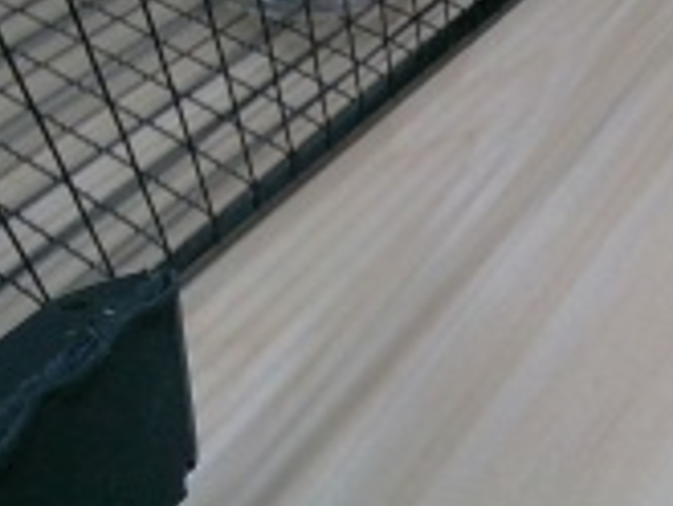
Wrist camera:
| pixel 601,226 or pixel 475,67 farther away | Pixel 475,67. |
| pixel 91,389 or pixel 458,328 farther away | Pixel 458,328. |
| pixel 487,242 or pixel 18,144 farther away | Pixel 18,144. |
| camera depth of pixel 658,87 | 0.245 meters. |
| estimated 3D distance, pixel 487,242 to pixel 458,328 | 0.026 meters. |
